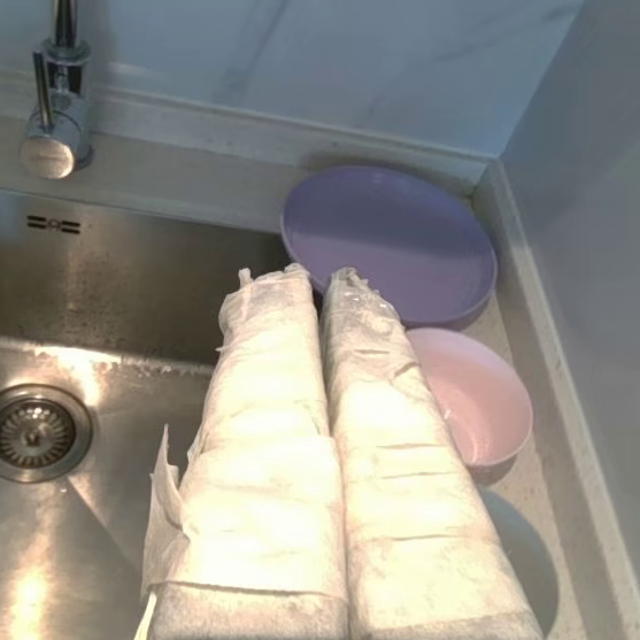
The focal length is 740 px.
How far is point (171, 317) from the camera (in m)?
0.819
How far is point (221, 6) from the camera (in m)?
0.669
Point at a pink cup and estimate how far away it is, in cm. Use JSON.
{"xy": [479, 399], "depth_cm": 60.6}
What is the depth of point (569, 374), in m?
0.608
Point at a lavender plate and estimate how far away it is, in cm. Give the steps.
Position in the image: (387, 238)
Edges: (284, 204), (496, 281)
Size in the image = √((496 − 284)² + (281 − 204)²) = 226 px
True size ≈ 21.5 cm
Depth = focal length × true size ÷ size in the image = 740 × 21.5 ÷ 226 = 70.4 cm
